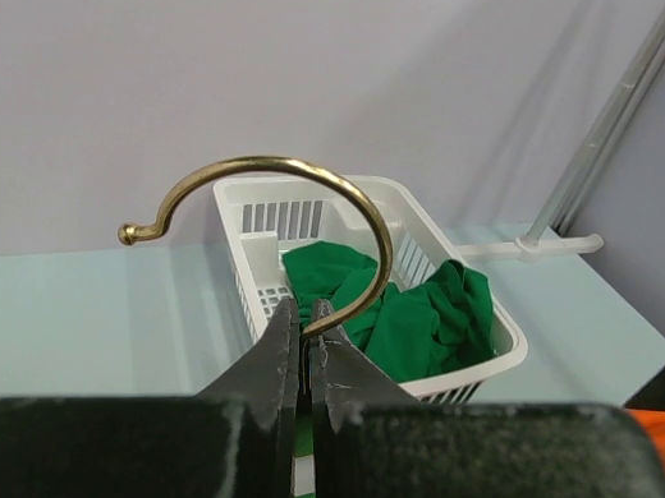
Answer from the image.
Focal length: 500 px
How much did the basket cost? I can't tell the basket's price from this photo.
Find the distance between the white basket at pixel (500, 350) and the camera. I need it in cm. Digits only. 61.3
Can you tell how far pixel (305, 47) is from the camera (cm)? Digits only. 69.8
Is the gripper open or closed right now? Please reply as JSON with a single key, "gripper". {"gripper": "closed"}
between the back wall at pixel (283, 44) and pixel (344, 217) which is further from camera pixel (344, 217)
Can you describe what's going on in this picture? A dark gripper is holding a curved, brass-coloured metal hook with a small rounded knob at its tip. Behind it, a white plastic basket with green cloth inside sits on a pale surface against a light wall. To the right, a pale pole rises from a horizontal bar resting on the surface.
